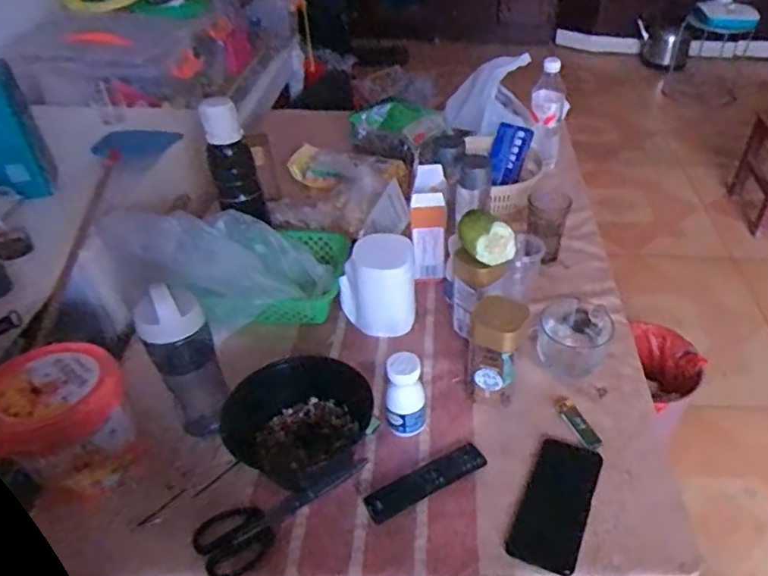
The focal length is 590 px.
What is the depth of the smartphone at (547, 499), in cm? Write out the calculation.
Edge pixels: (571, 443), (536, 567)
Actual span across the view ≈ 15.1 cm
Span in the image = √((571 - 536)² + (567 - 443)²) = 129 px
Distance = focal length × actual span / span in the image = 590 × 15.1 / 129 = 69.1 cm
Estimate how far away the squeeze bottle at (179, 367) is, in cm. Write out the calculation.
Edge pixels: (148, 286), (219, 426)
Actual span across the view ≈ 18.1 cm
Span in the image = √((219 - 148)² + (426 - 286)²) = 157 px
Distance = focal length × actual span / span in the image = 590 × 18.1 / 157 = 68.0 cm
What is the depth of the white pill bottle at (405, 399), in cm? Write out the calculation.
Edge pixels: (403, 351), (406, 437)
Actual span across the view ≈ 10.7 cm
Span in the image = √((406 - 403)² + (437 - 351)²) = 86 px
Distance = focal length × actual span / span in the image = 590 × 10.7 / 86 = 73.4 cm
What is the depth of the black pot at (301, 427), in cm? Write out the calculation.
Edge pixels: (219, 422), (371, 422)
Actual span across the view ≈ 18.9 cm
Span in the image = 371 - 219 = 152 px
Distance = focal length × actual span / span in the image = 590 × 18.9 / 152 = 73.4 cm
